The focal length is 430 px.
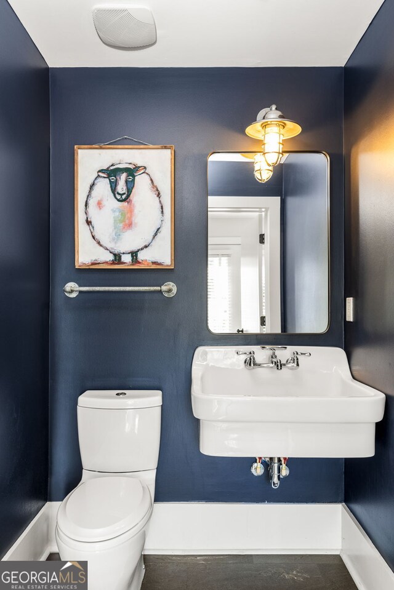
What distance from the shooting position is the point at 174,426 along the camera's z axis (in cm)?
212

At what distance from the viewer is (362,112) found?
1885 mm

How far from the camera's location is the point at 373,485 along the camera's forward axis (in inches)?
69.2

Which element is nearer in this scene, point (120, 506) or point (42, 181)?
point (120, 506)

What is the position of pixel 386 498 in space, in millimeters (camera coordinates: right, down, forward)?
(716, 766, 1630)

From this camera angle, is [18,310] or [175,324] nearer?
[18,310]

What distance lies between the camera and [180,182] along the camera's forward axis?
213cm

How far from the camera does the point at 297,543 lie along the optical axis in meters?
2.06

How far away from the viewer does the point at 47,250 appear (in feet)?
6.93

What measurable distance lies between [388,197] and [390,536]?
1.26m

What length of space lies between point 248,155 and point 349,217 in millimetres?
573

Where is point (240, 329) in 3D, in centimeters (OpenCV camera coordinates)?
(21, 17, 212)

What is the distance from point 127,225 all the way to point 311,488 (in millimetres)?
1576

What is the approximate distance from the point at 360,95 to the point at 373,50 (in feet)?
0.62

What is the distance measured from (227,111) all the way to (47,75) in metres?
0.90

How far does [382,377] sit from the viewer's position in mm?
1698

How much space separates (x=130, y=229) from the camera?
6.93ft

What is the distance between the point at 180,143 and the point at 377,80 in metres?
0.90

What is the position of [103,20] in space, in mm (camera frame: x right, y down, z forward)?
(-373, -1099, 1730)

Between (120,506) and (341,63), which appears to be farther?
(341,63)

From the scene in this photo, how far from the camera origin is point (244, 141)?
2129mm
